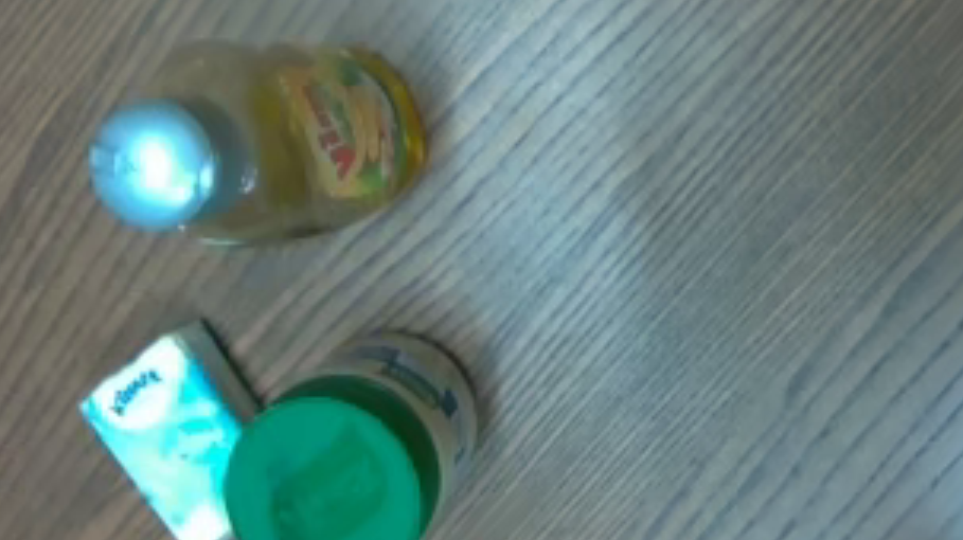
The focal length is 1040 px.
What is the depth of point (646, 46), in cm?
38.1
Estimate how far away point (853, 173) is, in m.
0.372
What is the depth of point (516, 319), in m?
0.396
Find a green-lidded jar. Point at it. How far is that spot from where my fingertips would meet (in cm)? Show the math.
Where the fingertips would meet: pixel (522, 523), depth ≈ 9.5 cm
Green-lidded jar: pixel (354, 452), depth ≈ 32.1 cm
Forward = object depth - fingertip depth = 32.1 - 9.5 = 22.6 cm
Right of the fingertips ≈ -5.3 cm
Down from the fingertips ≈ 6.1 cm
Straight-line distance = sqrt(forward^2 + right^2 + down^2) = sqrt(22.6^2 + (-5.3)^2 + 6.1^2) = 24.0 cm
